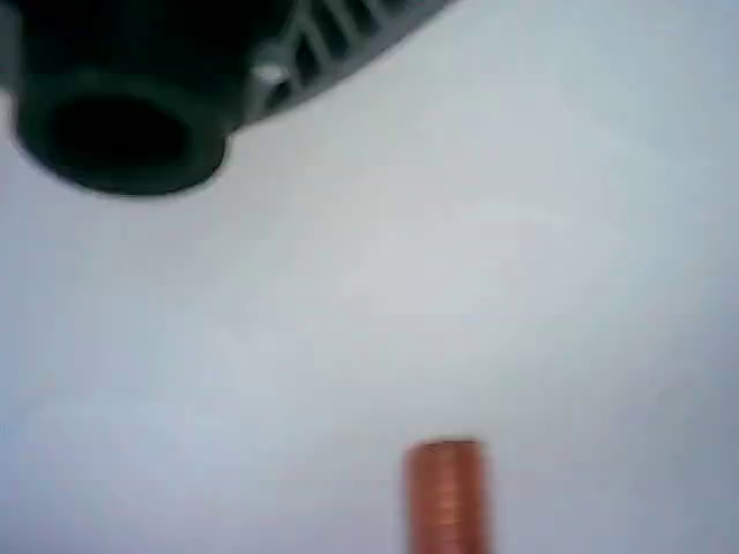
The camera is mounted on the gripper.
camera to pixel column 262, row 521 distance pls 0.196 m
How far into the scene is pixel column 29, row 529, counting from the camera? 0.212 m
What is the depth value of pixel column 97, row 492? 0.215 m
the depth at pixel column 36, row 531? 0.211 m
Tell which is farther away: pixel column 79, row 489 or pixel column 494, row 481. Pixel column 79, row 489
